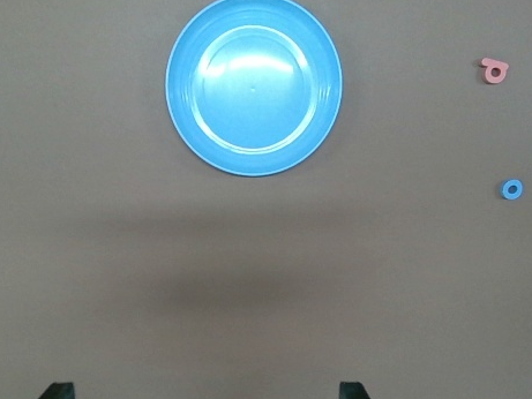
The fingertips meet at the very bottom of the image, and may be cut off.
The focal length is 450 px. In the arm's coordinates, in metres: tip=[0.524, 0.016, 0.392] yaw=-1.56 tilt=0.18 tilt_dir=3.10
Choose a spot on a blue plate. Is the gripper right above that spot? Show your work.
Blue plate: pixel (255, 82)
Where the gripper would land: (230, 189)
Gap right in the picture ≈ 0.032 m
Gap up in the picture ≈ 0.125 m
Picture right, in the arm's axes = (cos(yaw), sin(yaw)) = (cos(-1.56), sin(-1.56)) = (0.011, -1.000)
Picture up, in the arm's axes = (-sin(yaw), cos(yaw)) = (1.000, 0.011)
Move = gap right × picture right + gap up × picture up = 0.032 × (0.011, -1.000) + 0.125 × (1.000, 0.011) = (0.125, -0.031) m
Goal = tip + move = (0.524, 0.016) + (0.125, -0.031) = (0.649, -0.015) m
Length of the move = √(0.125² + (-0.031)²) = 0.129 m
Lined up (within 0.02 m)? 0.129 ≥ 0.02, so no
